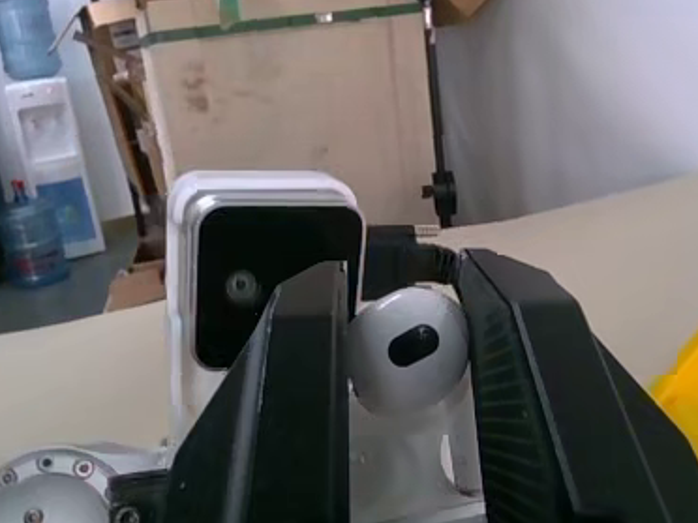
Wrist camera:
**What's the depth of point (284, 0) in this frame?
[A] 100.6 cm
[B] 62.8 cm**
[A]

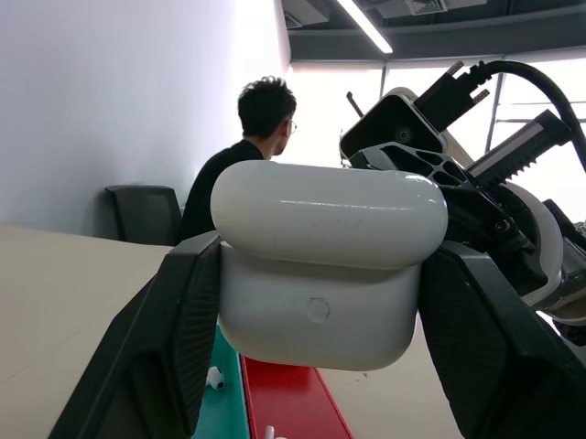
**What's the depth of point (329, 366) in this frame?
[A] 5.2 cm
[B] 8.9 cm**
[B]

